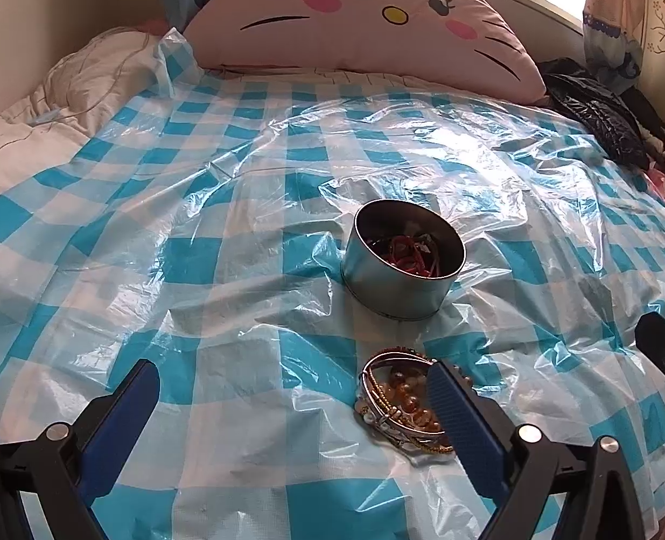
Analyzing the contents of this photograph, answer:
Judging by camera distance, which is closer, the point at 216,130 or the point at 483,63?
the point at 216,130

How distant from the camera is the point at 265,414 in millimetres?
161

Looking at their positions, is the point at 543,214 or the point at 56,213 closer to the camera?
the point at 56,213

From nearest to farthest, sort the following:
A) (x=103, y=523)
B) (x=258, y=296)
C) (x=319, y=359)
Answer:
1. (x=103, y=523)
2. (x=319, y=359)
3. (x=258, y=296)

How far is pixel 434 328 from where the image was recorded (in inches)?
9.99

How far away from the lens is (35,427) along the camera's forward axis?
0.11 metres

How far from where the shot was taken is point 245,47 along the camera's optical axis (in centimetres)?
69.1

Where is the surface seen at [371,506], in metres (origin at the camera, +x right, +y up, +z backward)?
(0.021, -0.108, -0.124)

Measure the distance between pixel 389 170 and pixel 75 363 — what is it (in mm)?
395

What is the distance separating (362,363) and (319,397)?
0.05m

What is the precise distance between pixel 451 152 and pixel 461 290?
1.035 feet

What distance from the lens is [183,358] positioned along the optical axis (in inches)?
7.71

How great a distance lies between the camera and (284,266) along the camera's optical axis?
267mm

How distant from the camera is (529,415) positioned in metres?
0.18

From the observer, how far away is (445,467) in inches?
6.27

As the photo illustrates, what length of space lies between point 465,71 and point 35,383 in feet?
3.39

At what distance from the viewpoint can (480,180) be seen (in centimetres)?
42.5

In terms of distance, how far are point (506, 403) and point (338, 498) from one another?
13.7 cm

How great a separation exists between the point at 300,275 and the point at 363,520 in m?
0.18

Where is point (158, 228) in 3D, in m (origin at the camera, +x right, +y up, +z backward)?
(-0.161, 0.039, -0.278)

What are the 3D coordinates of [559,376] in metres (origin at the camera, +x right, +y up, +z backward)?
(0.184, -0.083, -0.210)

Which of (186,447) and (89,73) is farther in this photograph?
(89,73)

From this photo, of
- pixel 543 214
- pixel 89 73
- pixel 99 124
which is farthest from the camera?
pixel 89 73
